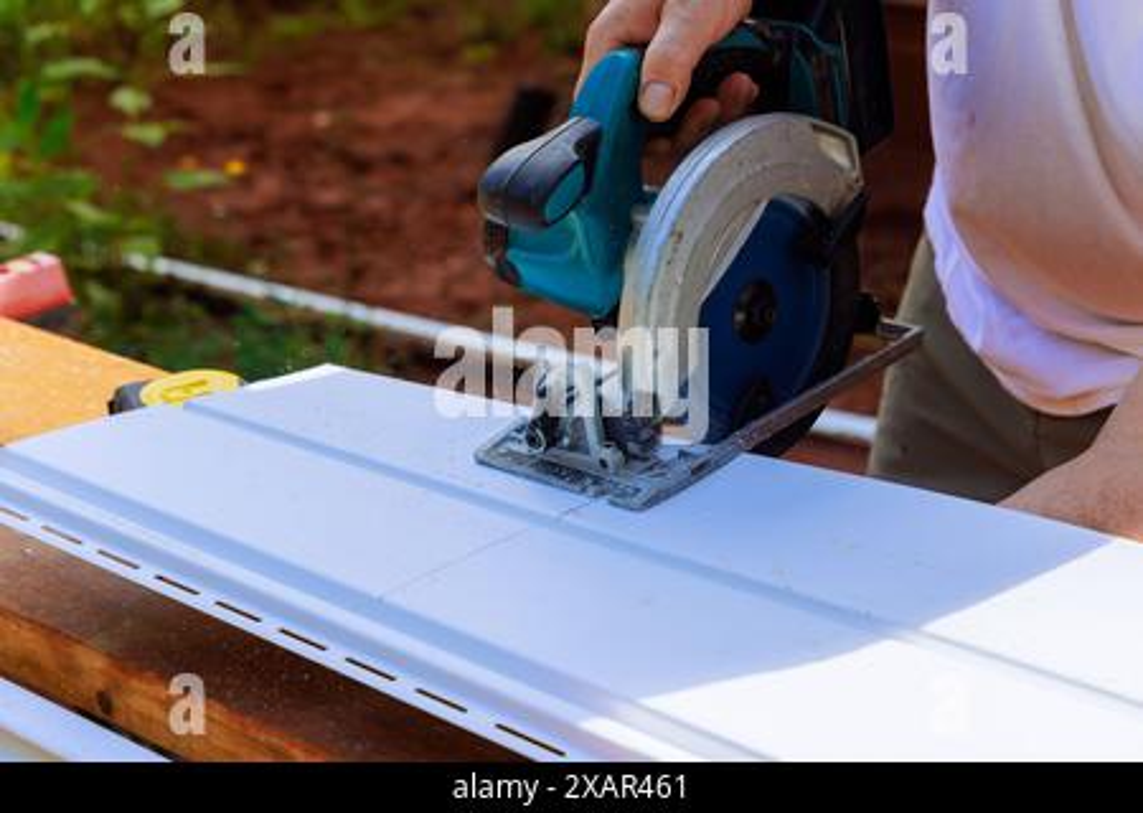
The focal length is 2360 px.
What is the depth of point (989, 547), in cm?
111.1
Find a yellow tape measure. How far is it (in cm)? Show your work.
Position in the image: (173, 389)
Opposite edges: (110, 405), (245, 382)
Span in the image = √((245 − 110)² + (405 − 382)²) = 137 px
Physical span ≈ 7.8 cm
Depth = focal length × physical span ÷ span in the image = 2360 × 7.8 ÷ 137 = 134.4 cm
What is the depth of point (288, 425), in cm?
125.1
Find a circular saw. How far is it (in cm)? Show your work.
Position in the image: (697, 268)
Opposite edges: (580, 491), (839, 13)
Span in the image = √((839 − 580)² + (491 − 13)²) = 544 px
Physical span ≈ 27.7 cm
Depth = focal length × physical span ÷ span in the image = 2360 × 27.7 ÷ 544 = 120.2 cm
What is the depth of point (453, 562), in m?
1.098
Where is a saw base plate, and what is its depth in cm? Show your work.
Position in the image: (679, 458)
Opposite edges: (481, 463), (918, 346)
Span in the image = √((918 − 481)² + (463 − 346)²) = 452 px
Physical span ≈ 23.0 cm
Depth = focal length × physical span ÷ span in the image = 2360 × 23.0 ÷ 452 = 120.1 cm
